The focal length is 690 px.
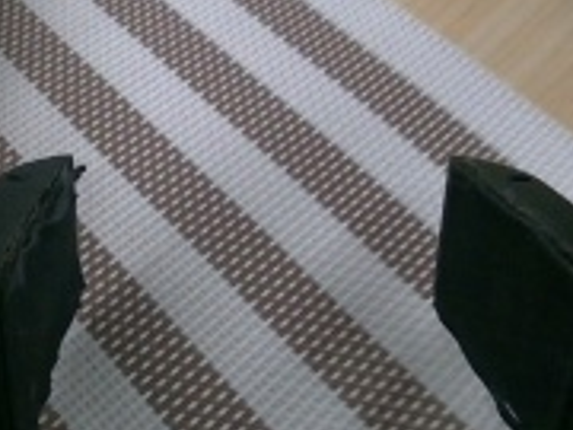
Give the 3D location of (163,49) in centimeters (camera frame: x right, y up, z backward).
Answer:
(-2.5, 3.4, -13.8)

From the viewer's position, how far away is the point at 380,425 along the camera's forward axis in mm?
110

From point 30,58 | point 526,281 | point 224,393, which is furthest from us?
point 30,58

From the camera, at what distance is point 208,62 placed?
138 millimetres

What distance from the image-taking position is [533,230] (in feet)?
0.26

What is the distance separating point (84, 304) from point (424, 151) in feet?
0.23

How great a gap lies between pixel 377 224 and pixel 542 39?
2.37 inches

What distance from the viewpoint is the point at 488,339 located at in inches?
3.44

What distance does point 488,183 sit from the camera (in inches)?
3.44

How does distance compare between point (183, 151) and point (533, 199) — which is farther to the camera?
point (183, 151)

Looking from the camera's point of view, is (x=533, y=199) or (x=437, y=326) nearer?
(x=533, y=199)

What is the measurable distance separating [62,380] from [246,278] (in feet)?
0.11

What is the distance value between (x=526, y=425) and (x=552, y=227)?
0.86 inches

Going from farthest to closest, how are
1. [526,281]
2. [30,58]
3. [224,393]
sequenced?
[30,58] > [224,393] > [526,281]

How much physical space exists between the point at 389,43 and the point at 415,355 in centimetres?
6.5

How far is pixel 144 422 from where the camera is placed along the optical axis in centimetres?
10.5

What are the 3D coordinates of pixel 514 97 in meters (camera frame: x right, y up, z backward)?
(0.045, 0.024, -0.143)

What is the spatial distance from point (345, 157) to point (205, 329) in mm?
42

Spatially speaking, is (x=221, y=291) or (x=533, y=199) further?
(x=221, y=291)

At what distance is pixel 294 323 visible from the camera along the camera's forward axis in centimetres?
11.5

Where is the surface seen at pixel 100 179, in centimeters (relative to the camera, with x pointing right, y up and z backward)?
(-3.4, 0.6, -12.3)

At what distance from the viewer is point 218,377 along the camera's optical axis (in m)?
0.11

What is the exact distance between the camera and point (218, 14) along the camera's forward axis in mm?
144
